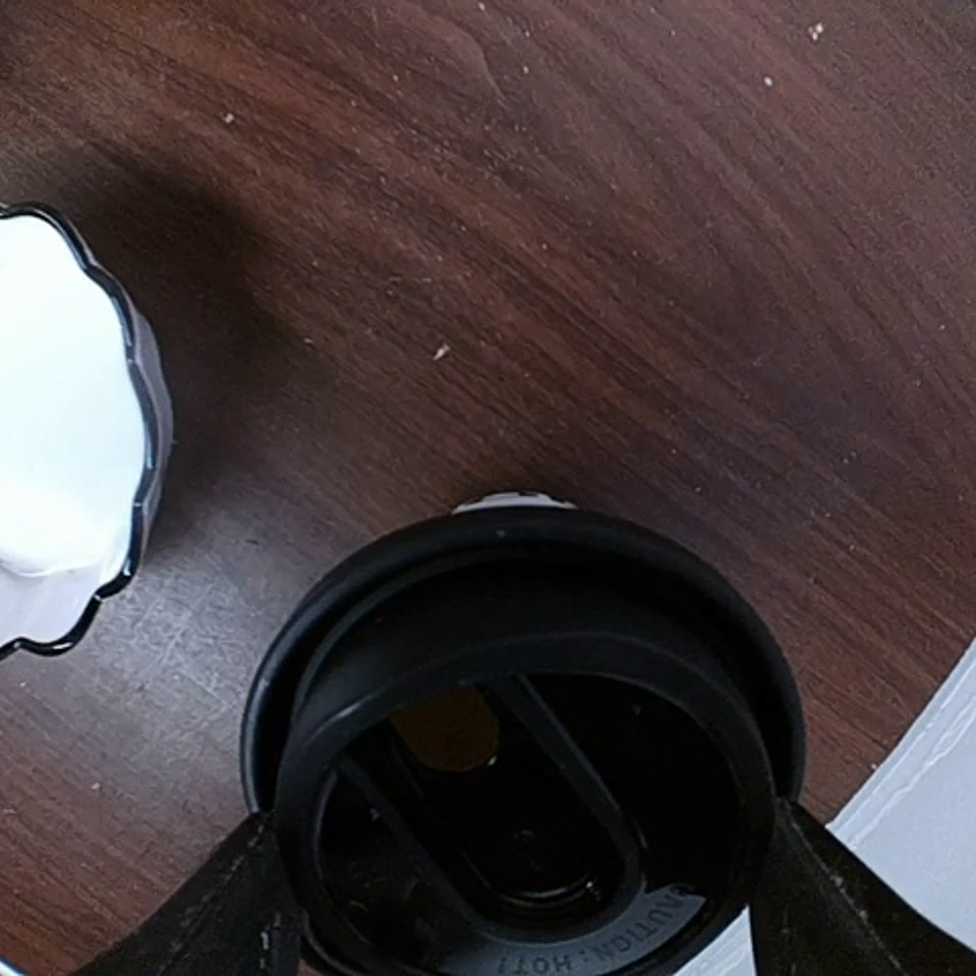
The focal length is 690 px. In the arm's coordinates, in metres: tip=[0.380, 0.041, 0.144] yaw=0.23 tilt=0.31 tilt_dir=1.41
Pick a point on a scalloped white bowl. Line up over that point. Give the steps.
Scalloped white bowl: at (15, 407)
Where the gripper would land: (525, 839)
Offset right in the picture ~ -0.155 m
Offset up in the picture ~ 0.071 m
Picture right, in the arm's axes = (cos(yaw), sin(yaw)) = (cos(0.23), sin(0.23)) = (0.974, 0.228)
Picture up, in the arm's axes = (-sin(yaw), cos(yaw)) = (-0.228, 0.974)
Move = offset right * picture right + offset up * picture up = -0.155 * (0.974, 0.228) + 0.071 * (-0.228, 0.974) = (-0.167, 0.034) m
Goal = tip + move = (0.380, 0.041) + (-0.167, 0.034) = (0.213, 0.075) m
Length of the move = sqrt((-0.167)**2 + 0.034**2) = 0.170 m
Lined up already (within 0.02 m)? 0.170 >= 0.02, so no
